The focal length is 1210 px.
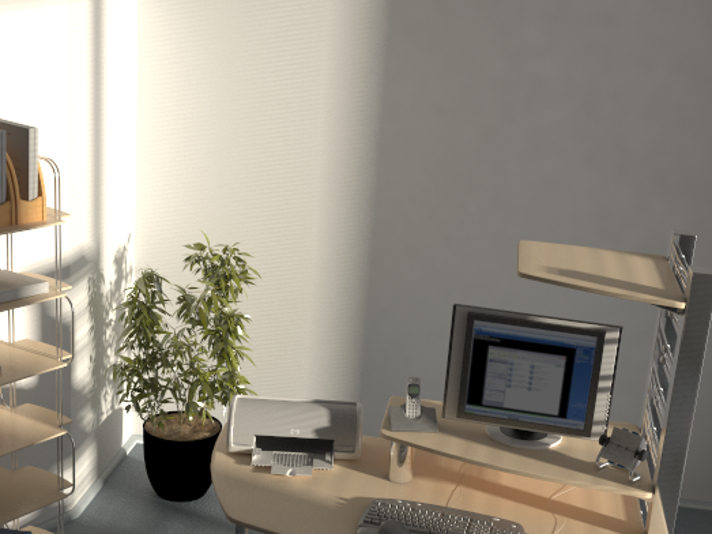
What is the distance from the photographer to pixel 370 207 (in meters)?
5.28

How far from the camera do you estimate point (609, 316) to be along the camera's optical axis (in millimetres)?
5258

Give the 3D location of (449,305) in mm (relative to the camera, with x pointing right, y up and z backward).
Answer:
(417, -172, -5344)

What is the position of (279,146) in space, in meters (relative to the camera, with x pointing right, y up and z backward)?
(-0.32, 0.51, -5.27)

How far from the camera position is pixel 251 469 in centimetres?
380

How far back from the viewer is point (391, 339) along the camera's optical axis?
542cm

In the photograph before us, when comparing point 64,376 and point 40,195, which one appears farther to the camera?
point 64,376

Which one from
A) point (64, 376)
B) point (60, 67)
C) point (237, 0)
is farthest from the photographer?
point (237, 0)

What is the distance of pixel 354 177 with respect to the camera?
526 centimetres

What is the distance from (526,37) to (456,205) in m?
0.76

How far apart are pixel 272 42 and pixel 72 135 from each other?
1013 millimetres

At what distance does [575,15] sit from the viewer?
4.96 meters

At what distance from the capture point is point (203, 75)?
17.2 feet

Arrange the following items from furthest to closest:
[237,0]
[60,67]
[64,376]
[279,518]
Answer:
1. [237,0]
2. [64,376]
3. [60,67]
4. [279,518]

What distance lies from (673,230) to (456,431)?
929 mm

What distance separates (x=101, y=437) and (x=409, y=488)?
1972mm

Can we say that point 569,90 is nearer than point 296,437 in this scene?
No

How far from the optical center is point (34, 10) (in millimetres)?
4311

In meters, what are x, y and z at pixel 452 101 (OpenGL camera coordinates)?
(0.41, 0.69, -5.12)

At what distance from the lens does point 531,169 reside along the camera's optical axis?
5.14 metres

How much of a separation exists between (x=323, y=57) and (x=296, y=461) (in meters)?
1.97

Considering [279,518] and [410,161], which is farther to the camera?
[410,161]

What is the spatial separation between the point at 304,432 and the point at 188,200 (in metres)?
1.81
